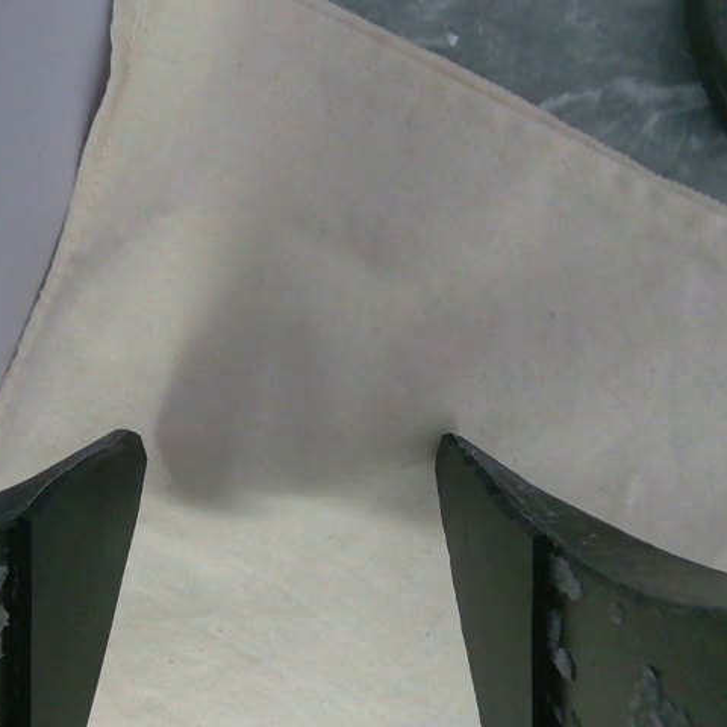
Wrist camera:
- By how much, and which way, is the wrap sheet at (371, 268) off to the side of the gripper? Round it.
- Right: 2 centimeters
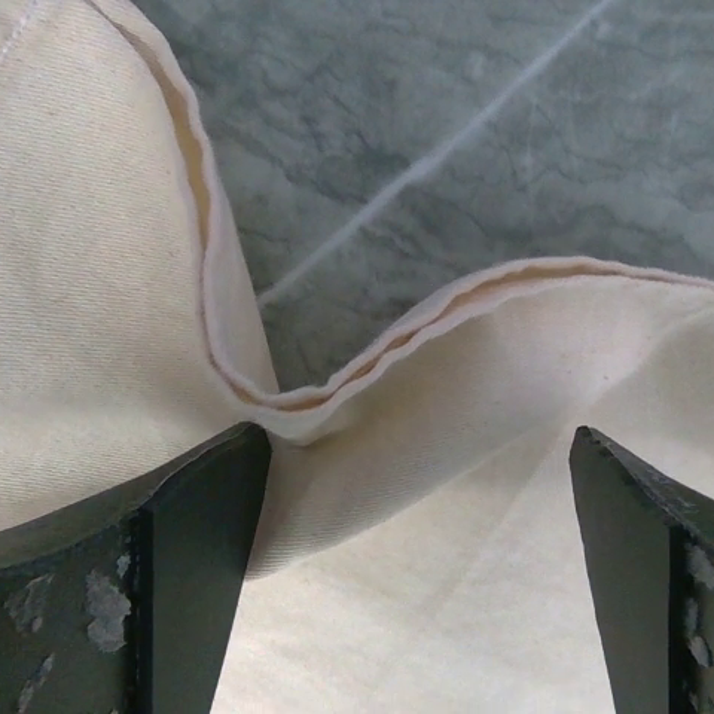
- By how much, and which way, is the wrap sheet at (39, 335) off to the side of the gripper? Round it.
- Left: 8 centimeters
